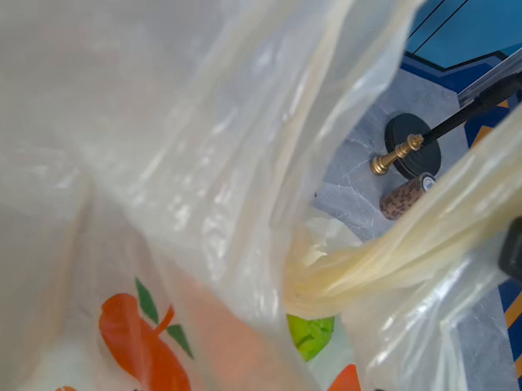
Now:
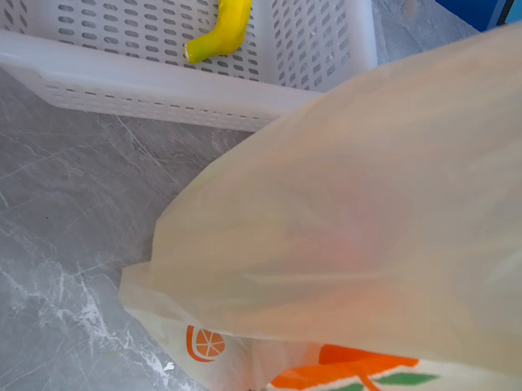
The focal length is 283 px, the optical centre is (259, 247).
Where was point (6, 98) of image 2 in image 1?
out of view
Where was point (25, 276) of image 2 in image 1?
out of view
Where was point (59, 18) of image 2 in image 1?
out of view
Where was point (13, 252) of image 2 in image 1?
out of view
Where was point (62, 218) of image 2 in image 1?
out of view
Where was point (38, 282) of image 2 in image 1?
out of view
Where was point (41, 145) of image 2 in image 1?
out of view
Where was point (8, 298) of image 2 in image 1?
out of view
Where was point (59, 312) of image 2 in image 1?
out of view
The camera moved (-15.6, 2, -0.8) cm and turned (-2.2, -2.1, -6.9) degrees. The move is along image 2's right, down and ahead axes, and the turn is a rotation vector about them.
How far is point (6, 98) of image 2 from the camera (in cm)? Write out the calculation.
Match in image 1: out of view, so can't triangulate
Estimated depth ≈ 20.7 cm
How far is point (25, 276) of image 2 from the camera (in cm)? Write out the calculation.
Match in image 1: out of view, so can't triangulate
Estimated depth ≈ 19.8 cm
